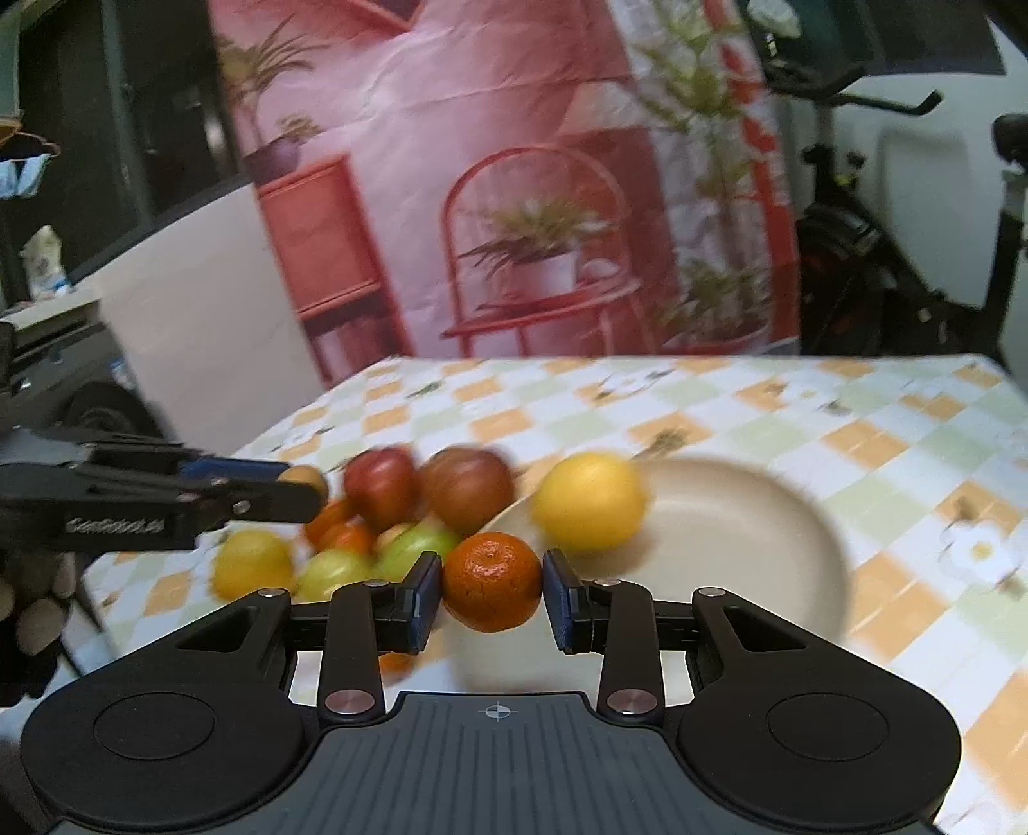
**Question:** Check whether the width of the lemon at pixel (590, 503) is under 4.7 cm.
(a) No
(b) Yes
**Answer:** a

